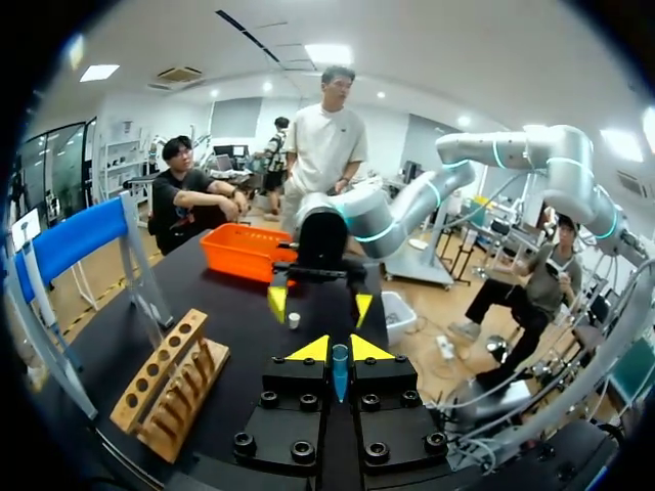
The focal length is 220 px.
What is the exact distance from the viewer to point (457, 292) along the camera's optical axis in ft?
7.066

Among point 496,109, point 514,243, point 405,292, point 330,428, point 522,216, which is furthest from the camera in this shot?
point 514,243

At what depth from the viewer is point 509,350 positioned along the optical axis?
1314mm

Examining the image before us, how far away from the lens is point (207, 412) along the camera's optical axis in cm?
21.7

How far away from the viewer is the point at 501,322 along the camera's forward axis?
1.750 metres

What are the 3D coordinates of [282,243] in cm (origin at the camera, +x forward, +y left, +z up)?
(36.6, 9.4, 2.1)

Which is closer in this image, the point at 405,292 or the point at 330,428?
the point at 330,428

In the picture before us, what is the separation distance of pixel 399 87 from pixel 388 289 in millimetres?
3258

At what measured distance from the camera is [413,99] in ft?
10.389

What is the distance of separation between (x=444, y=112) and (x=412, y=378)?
487.1cm

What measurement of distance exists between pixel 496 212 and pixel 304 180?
17.292 ft

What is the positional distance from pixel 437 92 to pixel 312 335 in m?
4.054

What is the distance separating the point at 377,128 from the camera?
4.465 m

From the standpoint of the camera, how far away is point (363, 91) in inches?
132.06

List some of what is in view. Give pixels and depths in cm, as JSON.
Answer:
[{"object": "small pale stopper", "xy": [294, 320], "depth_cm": 41.7}]

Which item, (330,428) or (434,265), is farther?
(434,265)

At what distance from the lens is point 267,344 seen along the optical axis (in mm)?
375

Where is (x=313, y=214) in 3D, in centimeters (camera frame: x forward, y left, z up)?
(29.6, 3.3, 5.8)
